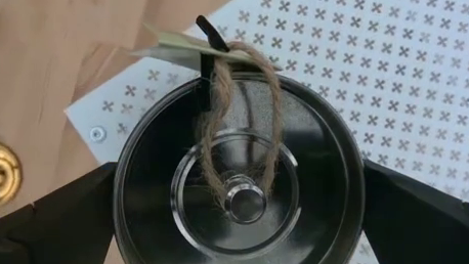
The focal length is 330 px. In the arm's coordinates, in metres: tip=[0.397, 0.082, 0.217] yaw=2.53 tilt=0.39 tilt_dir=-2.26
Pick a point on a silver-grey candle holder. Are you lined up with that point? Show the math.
Silver-grey candle holder: at (238, 199)
Where the gripper would land: (236, 174)
Offset right in the picture ~ -0.003 m
Offset up in the picture ~ -0.003 m
Picture right, in the arm's axes = (cos(yaw), sin(yaw)) = (cos(2.53), sin(2.53)) = (-0.819, 0.574)
Picture up, in the arm's axes = (-sin(yaw), cos(yaw)) = (-0.574, -0.819)
Move = offset right * picture right + offset up * picture up = -0.003 * (-0.819, 0.574) + (-0.003) * (-0.574, -0.819) = (0.004, 0.001) m
New position = tip + move = (0.397, 0.082) + (0.004, 0.001) = (0.401, 0.083) m
Length of the move = sqrt(0.004**2 + 0.001**2) = 0.004 m
Lined up (within 0.02 m)? 0.004 < 0.02, so yes
